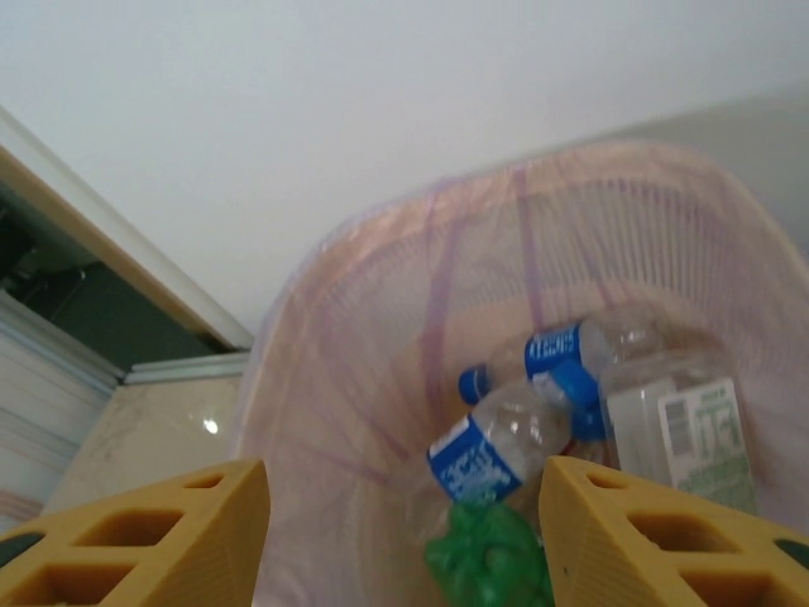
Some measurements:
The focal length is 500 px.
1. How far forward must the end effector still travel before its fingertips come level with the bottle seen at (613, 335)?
Approximately 21.0cm.
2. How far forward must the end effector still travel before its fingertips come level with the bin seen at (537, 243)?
Approximately 23.6cm.
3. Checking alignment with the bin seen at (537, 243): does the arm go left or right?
I'd say right.
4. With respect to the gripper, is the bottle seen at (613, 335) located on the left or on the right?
I'm going with right.
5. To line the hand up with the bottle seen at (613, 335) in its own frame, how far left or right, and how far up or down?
It's 13.4cm to the right and 9.3cm down in the gripper's frame.
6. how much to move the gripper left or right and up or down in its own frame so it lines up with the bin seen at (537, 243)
The alignment correction needed for the bin seen at (537, 243) in the gripper's frame is 8.4cm to the right and 3.9cm down.
